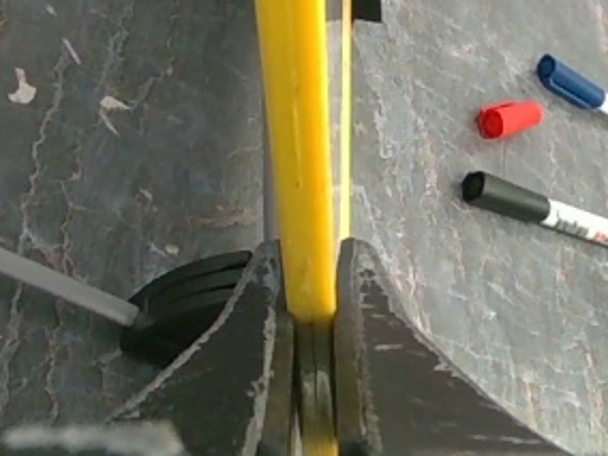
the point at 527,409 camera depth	11in
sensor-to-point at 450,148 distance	13in
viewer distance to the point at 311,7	3in
